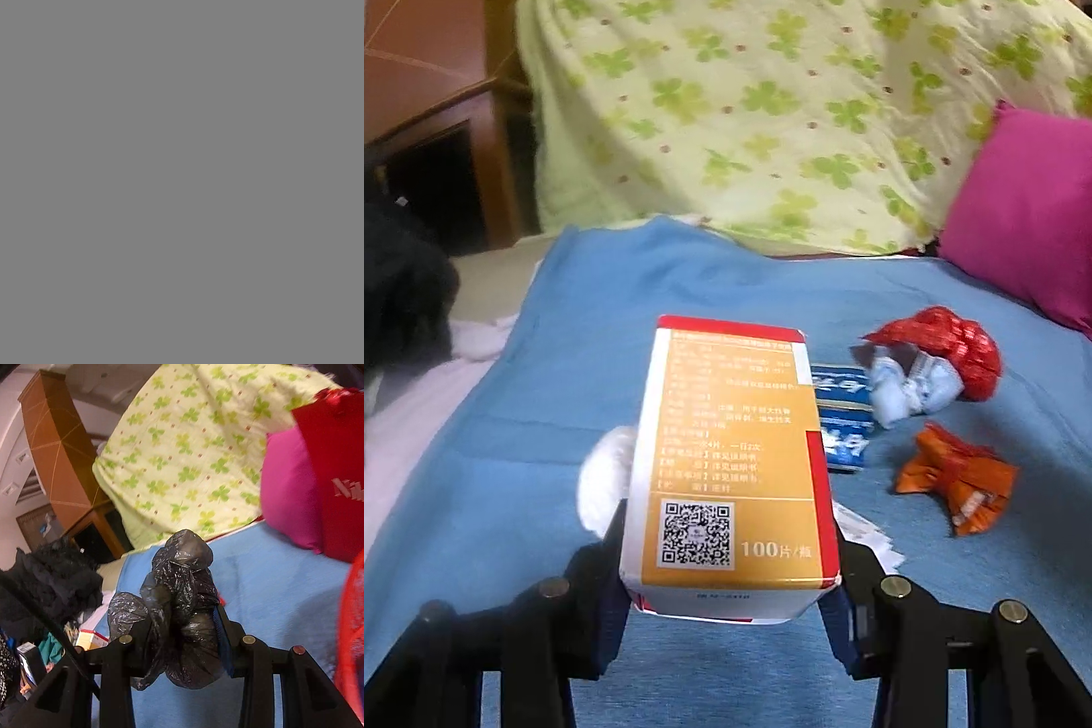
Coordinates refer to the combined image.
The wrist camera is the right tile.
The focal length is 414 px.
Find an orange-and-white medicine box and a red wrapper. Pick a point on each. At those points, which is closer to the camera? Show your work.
Orange-and-white medicine box: at (729, 474), depth ~ 9.5 cm
Red wrapper: at (954, 345), depth ~ 28.4 cm
Comparison: 9.5 < 28.4
Answer: orange-and-white medicine box
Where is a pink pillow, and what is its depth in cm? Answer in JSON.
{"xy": [1047, 218], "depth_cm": 38.6}
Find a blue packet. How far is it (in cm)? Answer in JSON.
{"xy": [844, 424], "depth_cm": 25.2}
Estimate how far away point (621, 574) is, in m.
0.08
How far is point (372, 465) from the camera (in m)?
0.30
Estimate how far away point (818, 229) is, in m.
0.76
